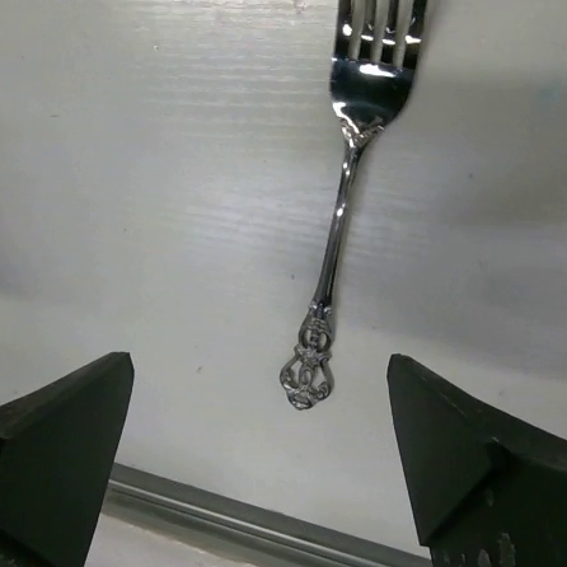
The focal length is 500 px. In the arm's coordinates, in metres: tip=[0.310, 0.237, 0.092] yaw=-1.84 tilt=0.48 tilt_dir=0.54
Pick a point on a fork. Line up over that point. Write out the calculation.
Fork: pixel (376, 43)
Where the gripper would land: (322, 267)
Error right in the picture ≈ 0.014 m
Error up in the picture ≈ 0.082 m
Picture right, in the arm's axes = (cos(yaw), sin(yaw)) = (cos(-1.84), sin(-1.84)) = (-0.266, -0.964)
Picture up, in the arm's axes = (-sin(yaw), cos(yaw)) = (0.964, -0.266)
Move = error right · picture right + error up · picture up = 0.014 · (-0.266, -0.964) + 0.082 · (0.964, -0.266) = (0.075, -0.035) m
Goal = tip + move = (0.310, 0.237) + (0.075, -0.035) = (0.385, 0.202) m
Length of the move = √(0.075² + (-0.035)²) = 0.083 m
Lined up to begin with (within 0.02 m)? 0.083 ≥ 0.02, so no
